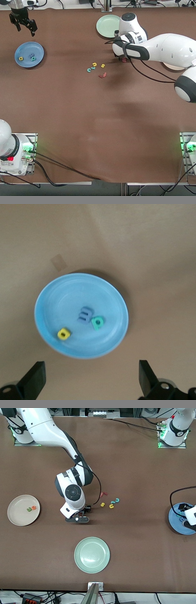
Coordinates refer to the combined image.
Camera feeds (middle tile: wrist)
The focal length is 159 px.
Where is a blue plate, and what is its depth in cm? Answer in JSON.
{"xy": [73, 291], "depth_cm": 33.2}
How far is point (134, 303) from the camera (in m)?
0.344
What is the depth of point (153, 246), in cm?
30.2
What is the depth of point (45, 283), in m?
0.333
